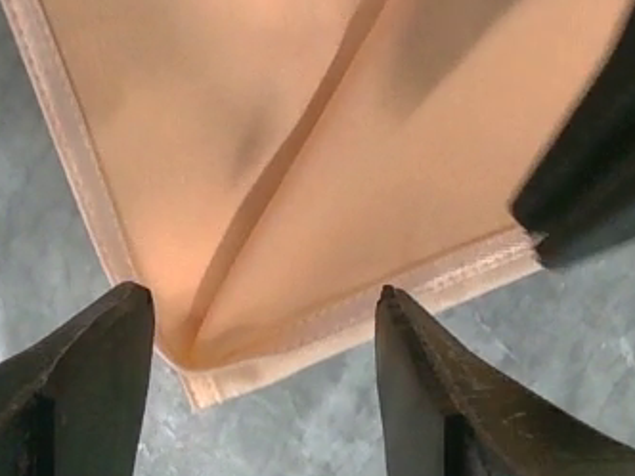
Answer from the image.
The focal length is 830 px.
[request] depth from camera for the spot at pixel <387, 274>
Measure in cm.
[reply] 20.9 cm.
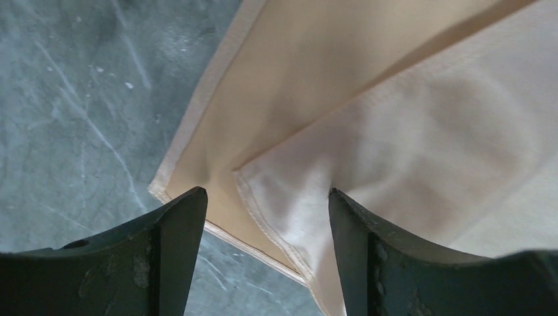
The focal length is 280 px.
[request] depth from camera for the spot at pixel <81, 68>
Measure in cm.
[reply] 14.1 cm.
